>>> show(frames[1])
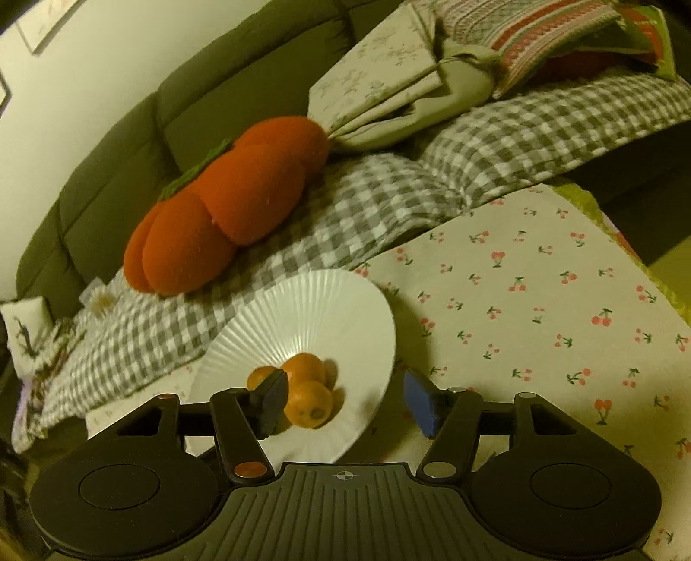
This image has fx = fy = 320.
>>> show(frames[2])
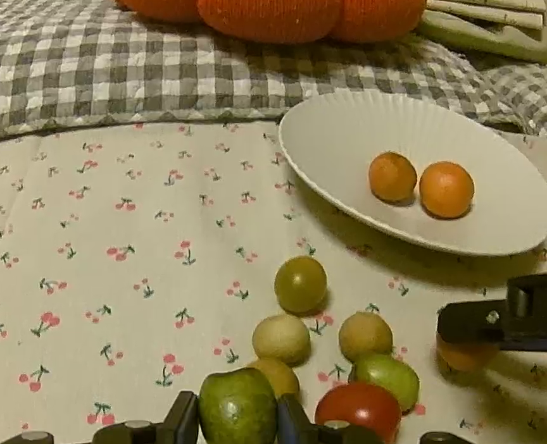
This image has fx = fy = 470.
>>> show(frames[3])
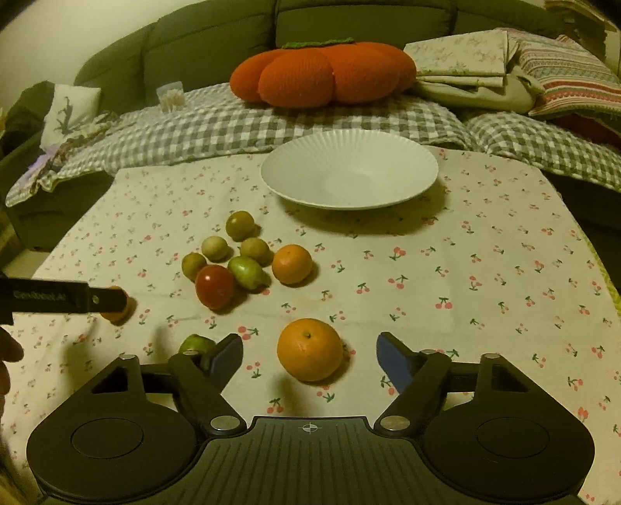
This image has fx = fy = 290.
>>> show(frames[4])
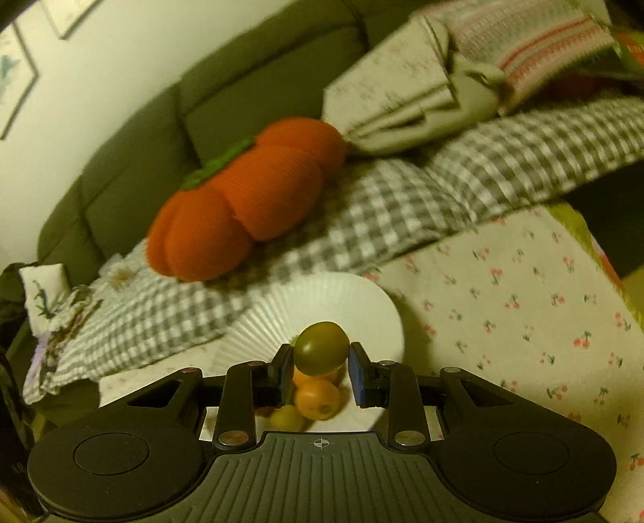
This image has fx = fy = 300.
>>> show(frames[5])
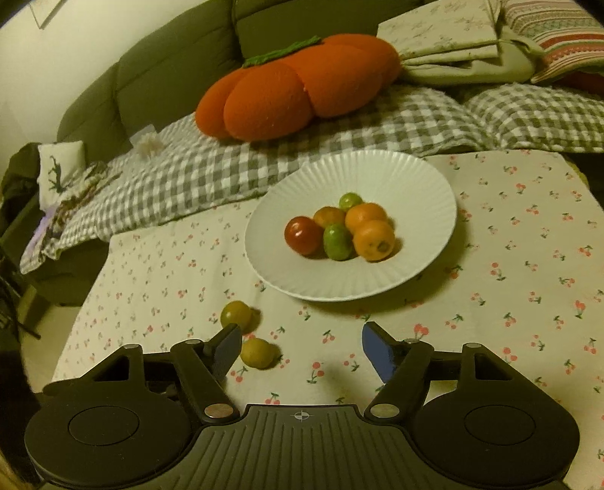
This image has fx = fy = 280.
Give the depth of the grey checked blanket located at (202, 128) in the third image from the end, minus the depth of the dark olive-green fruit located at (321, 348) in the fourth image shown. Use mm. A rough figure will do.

333 mm

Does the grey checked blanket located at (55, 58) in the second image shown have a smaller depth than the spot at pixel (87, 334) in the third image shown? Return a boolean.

false

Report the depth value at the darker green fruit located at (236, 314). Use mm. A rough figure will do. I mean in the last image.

about 250 mm

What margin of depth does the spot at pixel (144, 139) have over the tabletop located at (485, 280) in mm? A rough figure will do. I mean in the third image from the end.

about 265 mm

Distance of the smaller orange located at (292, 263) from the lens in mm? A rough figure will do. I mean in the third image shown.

about 242 mm

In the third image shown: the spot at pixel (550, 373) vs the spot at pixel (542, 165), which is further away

the spot at pixel (542, 165)

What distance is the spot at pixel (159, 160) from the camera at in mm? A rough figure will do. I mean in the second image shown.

about 356 mm

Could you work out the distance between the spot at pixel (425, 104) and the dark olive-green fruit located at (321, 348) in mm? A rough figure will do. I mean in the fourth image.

about 408 mm

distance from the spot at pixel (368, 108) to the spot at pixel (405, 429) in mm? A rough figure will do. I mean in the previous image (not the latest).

about 503 mm

